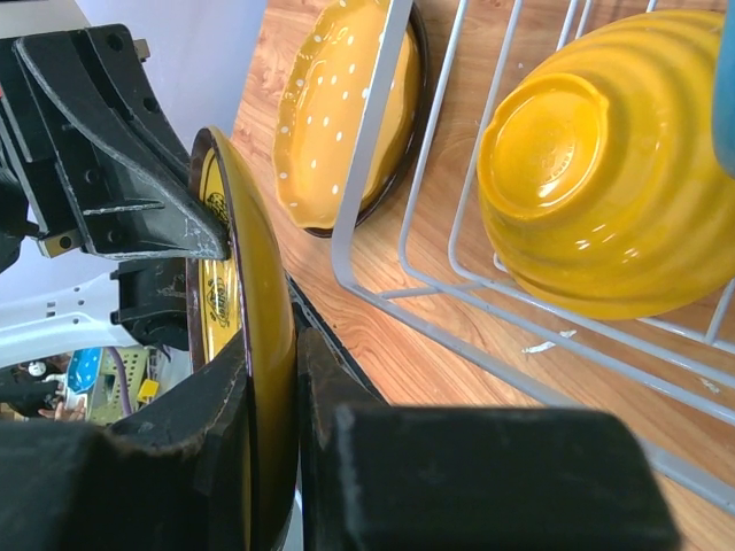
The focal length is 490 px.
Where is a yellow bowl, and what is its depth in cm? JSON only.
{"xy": [626, 226], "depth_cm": 16.8}
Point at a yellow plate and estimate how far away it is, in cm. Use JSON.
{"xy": [219, 312], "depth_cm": 21.9}
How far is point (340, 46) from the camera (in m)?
0.414
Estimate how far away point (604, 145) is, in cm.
16.2
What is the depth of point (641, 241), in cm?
16.9
